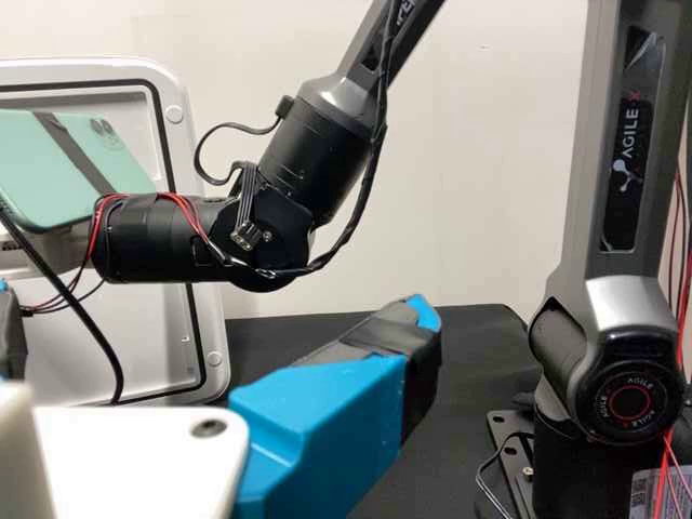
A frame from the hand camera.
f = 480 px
### Tell me how far into the scene the surface at (466,325) sits, measured from the camera. Report lengths in inches.
26.4 in

### what depth is the surface at (563,133) at
Report lengths in inches.
26.8 in

### Which has more distance from the camera: the surface at (187,366) or the surface at (510,319)?
The surface at (510,319)

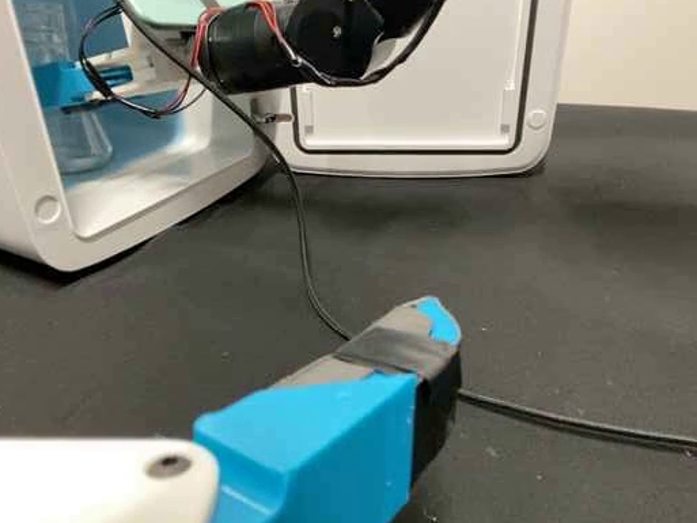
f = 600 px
### Tell me how far into the scene the surface at (579,235) sits, measured from the camera. Report lengths in inches.
18.0 in

### what depth is the surface at (203,147) at
Report lengths in inches.
23.3 in

### Which has more distance from the camera: the surface at (650,207) or the surface at (588,106)?
The surface at (588,106)

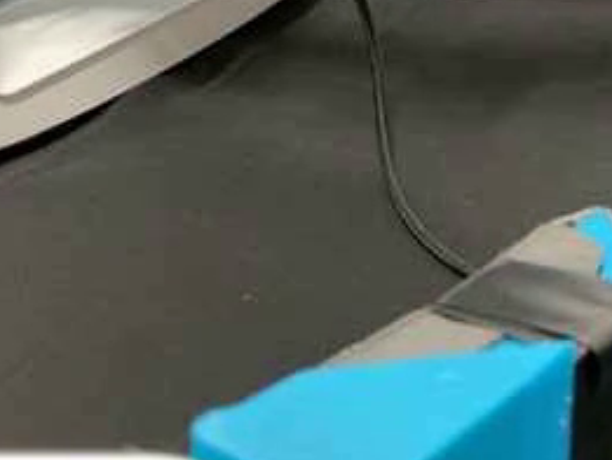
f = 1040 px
### Tell me how far into the scene the surface at (50,256) sits, measured from the camera. Report lengths in inches.
15.4 in

### what depth is the surface at (301,22) at
Report lengths in inches.
21.8 in

### Which has more distance from the camera: the surface at (592,179) or the surface at (130,45)?
The surface at (130,45)

